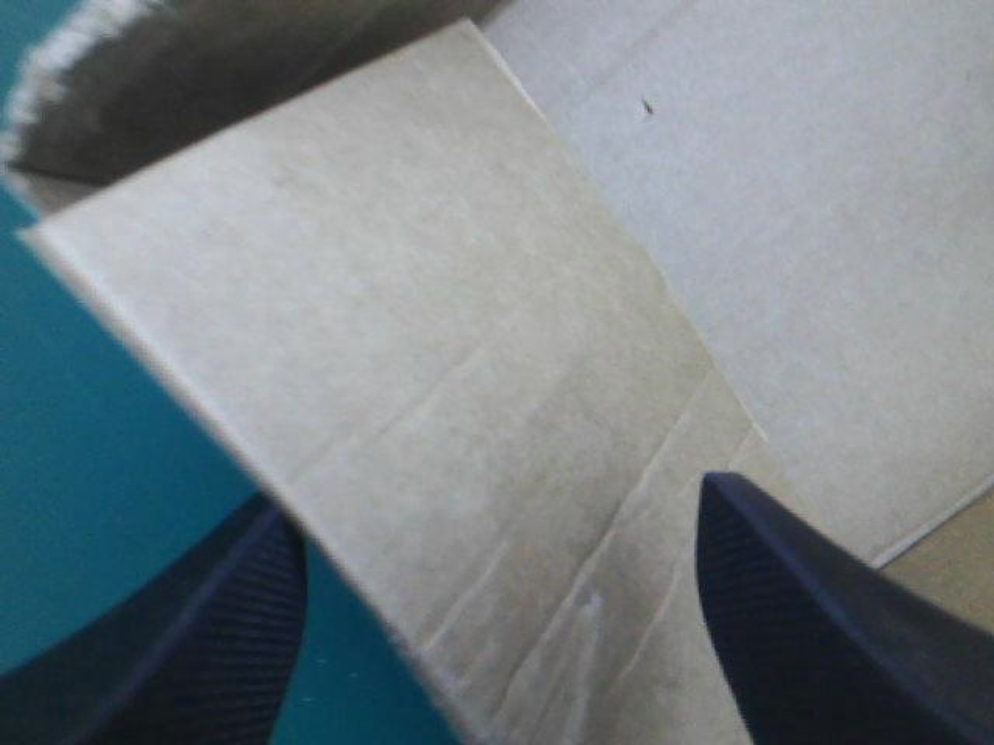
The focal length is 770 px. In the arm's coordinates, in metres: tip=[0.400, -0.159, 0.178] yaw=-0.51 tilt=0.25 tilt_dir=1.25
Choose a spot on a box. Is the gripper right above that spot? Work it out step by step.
Box: pixel (437, 357)
Going straight down, the gripper lands at: (501, 527)
Gap right in the picture ≈ -0.011 m
Gap up in the picture ≈ 0.027 m
Picture right, in the arm's axes = (cos(yaw), sin(yaw)) = (cos(-0.51), sin(-0.51)) = (0.873, -0.488)
Picture up, in the arm's axes = (-sin(yaw), cos(yaw)) = (0.488, 0.873)
Move = gap right × picture right + gap up × picture up = -0.011 × (0.873, -0.488) + 0.027 × (0.488, 0.873) = (0.004, 0.029) m
Goal = tip + move = (0.400, -0.159) + (0.004, 0.029) = (0.404, -0.130) m
Distance to move = √(0.004² + 0.029²) = 0.029 m
Lined up (within 0.02 m)? 0.029 ≥ 0.02, so no
